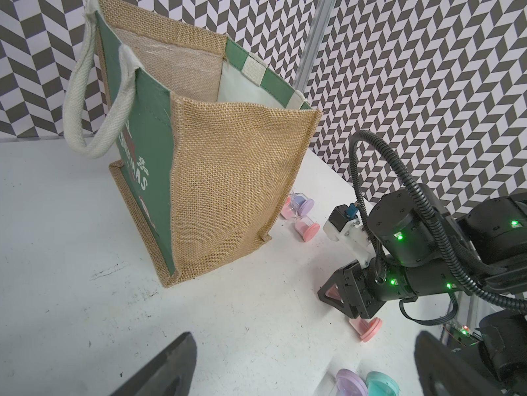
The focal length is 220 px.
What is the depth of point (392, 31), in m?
0.555
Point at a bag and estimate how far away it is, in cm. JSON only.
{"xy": [211, 125], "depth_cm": 18.6}
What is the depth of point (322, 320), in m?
0.341
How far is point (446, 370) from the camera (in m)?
0.069
